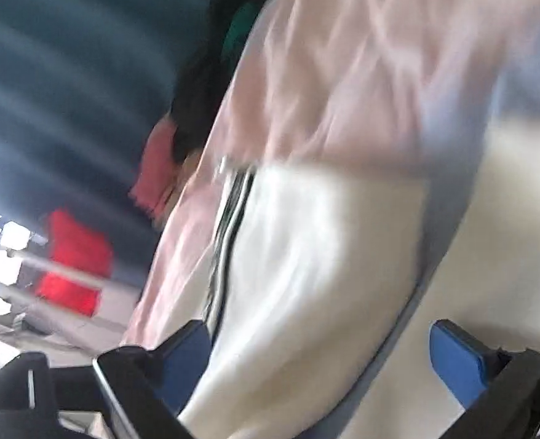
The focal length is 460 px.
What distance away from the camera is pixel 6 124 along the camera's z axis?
4.340ft

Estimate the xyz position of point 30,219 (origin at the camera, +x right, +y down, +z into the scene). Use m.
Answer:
(-0.806, -0.001, 1.391)

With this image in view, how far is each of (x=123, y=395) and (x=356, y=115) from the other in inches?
9.36

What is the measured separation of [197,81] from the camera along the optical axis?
1142 mm

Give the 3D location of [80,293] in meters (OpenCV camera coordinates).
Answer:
(-0.539, 0.205, 1.209)

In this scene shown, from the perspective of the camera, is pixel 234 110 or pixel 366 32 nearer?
pixel 366 32

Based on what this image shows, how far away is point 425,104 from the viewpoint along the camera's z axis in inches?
8.70

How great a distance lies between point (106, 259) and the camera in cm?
119.3

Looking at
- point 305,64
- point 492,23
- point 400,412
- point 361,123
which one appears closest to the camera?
point 400,412

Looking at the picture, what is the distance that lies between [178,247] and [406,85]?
10.68 inches

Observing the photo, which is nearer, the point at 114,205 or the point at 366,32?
the point at 366,32

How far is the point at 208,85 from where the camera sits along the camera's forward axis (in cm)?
111.4

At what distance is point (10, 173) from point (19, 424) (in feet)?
5.067

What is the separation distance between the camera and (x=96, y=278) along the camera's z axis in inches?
47.78

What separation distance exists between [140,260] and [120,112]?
1.594 feet

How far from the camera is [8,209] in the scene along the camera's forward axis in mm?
1364

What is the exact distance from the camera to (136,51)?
54.57 inches

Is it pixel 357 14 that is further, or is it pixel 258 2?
pixel 258 2

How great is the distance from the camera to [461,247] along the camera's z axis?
16.3 centimetres

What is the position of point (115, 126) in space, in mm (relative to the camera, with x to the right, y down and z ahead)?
(-512, -303, 1430)

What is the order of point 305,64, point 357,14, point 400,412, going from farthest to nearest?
point 305,64, point 357,14, point 400,412

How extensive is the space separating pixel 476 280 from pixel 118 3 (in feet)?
4.920

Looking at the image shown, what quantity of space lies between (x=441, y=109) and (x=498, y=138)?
46 millimetres
